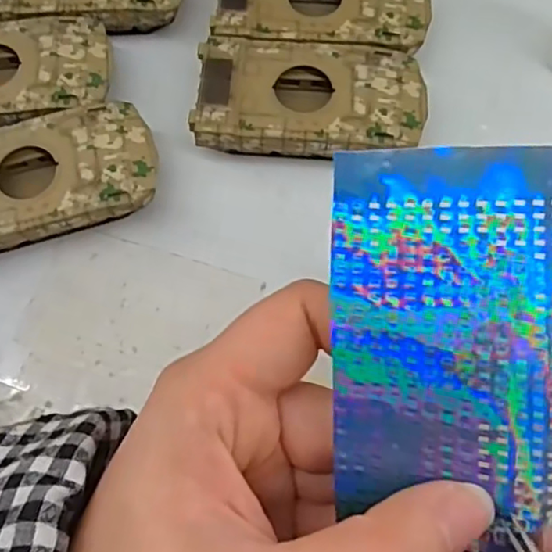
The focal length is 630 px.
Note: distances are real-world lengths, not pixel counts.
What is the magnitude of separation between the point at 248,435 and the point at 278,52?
17.8 cm

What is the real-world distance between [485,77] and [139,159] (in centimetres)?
16.8

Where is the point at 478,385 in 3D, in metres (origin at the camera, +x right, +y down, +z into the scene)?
(0.046, 0.025, 0.148)

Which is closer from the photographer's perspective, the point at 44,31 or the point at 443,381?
the point at 443,381

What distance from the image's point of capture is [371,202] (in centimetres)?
14.8

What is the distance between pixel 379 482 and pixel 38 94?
20.8cm

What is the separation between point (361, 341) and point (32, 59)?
0.20 meters

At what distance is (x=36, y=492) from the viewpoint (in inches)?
5.76

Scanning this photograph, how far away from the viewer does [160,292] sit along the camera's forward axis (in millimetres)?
257

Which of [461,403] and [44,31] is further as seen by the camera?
[44,31]

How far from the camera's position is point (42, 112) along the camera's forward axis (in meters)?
0.26

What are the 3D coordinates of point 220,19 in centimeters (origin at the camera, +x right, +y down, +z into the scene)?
(-2.5, -11.5, 27.2)

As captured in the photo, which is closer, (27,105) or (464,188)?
(464,188)

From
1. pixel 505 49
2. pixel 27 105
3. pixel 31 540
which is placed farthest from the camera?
pixel 505 49

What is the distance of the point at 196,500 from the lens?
0.473 ft

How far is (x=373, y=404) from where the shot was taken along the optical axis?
15.2cm

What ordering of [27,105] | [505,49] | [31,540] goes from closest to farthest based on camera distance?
[31,540], [27,105], [505,49]

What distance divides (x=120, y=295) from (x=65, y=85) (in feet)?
0.31

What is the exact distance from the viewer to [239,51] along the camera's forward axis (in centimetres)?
26.8

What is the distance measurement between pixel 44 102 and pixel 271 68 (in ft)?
0.32

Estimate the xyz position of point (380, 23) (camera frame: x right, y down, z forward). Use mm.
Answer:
(46, -113, 275)

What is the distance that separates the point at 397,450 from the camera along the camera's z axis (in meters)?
0.15

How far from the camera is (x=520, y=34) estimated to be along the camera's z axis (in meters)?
0.30
